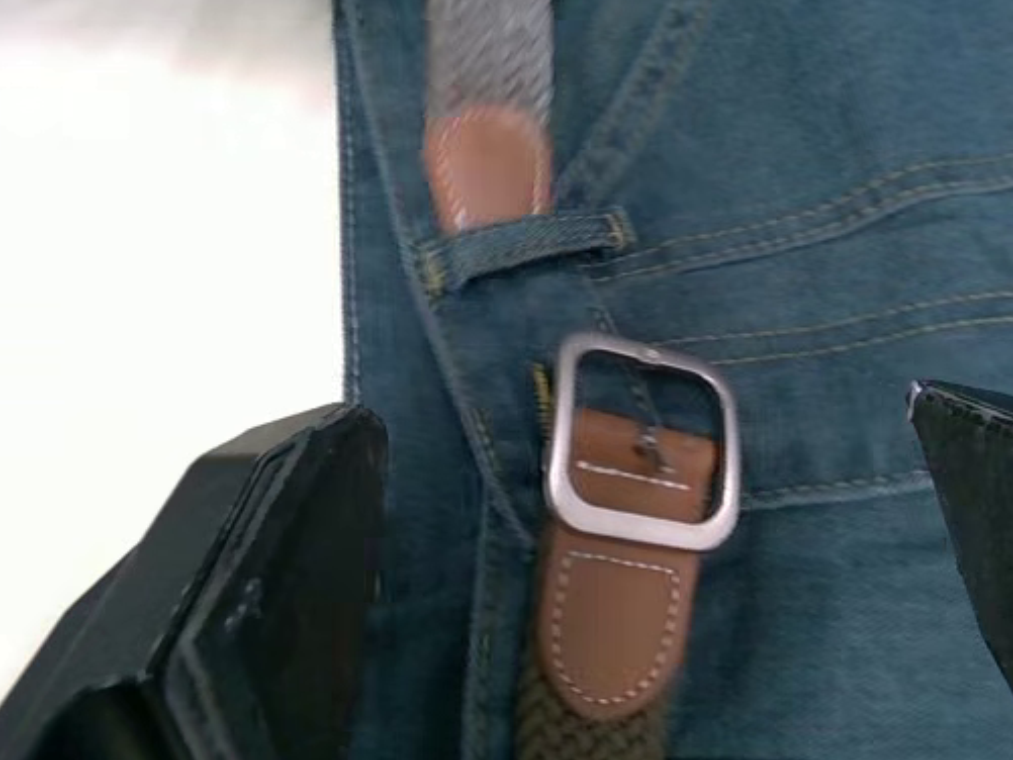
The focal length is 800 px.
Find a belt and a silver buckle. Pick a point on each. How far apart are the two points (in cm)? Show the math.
Belt: at (641, 496), depth ≈ 13.4 cm
Silver buckle: at (593, 518), depth ≈ 13.1 cm
Gap across the image ≈ 0.9 cm
Depth gap = 13.4 − 13.1 = 0.3 cm
Total distance = √(gap across the image² + depth gap²) = √(0.9² + 0.3²) = 0.9 cm
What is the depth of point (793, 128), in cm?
20.2
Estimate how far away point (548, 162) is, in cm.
17.0
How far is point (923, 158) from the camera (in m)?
0.201
